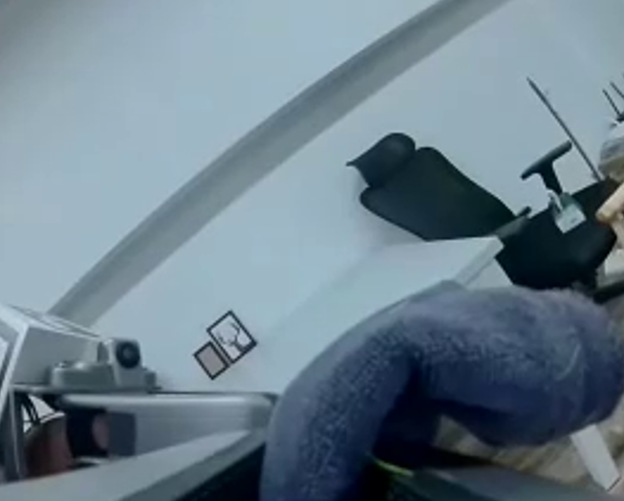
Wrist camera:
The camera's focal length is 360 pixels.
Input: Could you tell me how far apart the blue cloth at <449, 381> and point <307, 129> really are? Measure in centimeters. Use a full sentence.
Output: The 3D distance between the blue cloth at <449, 381> and point <307, 129> comes to 162.1 cm.
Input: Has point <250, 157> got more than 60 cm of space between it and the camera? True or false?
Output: True
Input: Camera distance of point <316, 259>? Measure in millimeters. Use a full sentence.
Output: The camera is separated from point <316, 259> by 1593 mm.
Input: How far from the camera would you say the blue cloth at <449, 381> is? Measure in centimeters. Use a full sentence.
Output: Relative to the camera, the blue cloth at <449, 381> sits at a depth of 8.1 cm.
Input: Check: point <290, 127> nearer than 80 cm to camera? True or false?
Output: False
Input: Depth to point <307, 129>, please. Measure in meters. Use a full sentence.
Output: Looking through the camera, point <307, 129> is about 1.592 m away.
